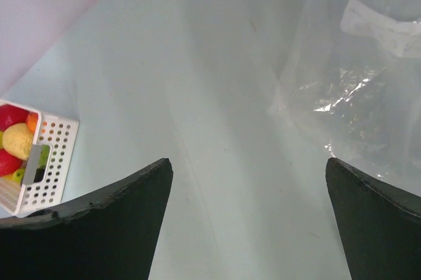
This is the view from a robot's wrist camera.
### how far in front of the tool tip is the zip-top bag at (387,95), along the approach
14.7 cm.

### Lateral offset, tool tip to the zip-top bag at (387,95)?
Right by 16.1 cm.

